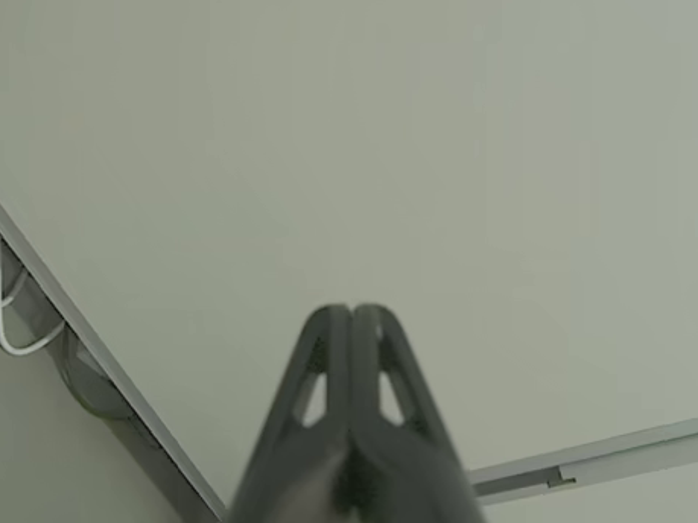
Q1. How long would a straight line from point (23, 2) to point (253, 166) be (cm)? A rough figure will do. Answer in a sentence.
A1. Between point (23, 2) and point (253, 166), the distance is 23 cm.

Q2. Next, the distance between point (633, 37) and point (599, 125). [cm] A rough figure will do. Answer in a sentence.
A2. Between point (633, 37) and point (599, 125), the distance is 8 cm.

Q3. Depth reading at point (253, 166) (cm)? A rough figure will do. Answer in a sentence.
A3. The range from the camera to point (253, 166) is 68 cm.

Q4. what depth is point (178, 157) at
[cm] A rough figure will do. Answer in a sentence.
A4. From where the picture was taken, point (178, 157) is about 68 cm away.

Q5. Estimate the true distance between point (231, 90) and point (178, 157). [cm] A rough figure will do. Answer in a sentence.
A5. The straight-line distance between point (231, 90) and point (178, 157) is 8 cm.

